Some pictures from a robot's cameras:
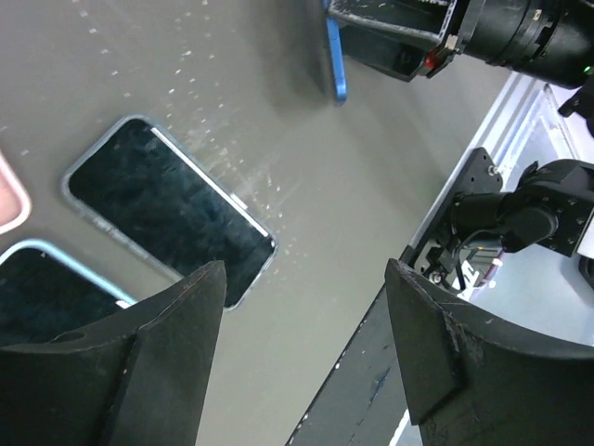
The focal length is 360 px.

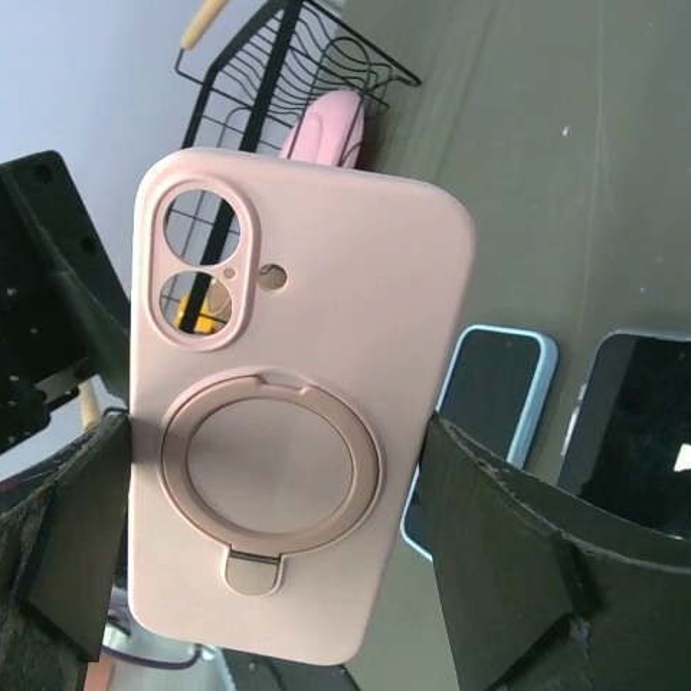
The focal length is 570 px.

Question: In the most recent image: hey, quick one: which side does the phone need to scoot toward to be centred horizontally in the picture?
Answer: left

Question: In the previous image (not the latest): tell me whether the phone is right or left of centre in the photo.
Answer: left

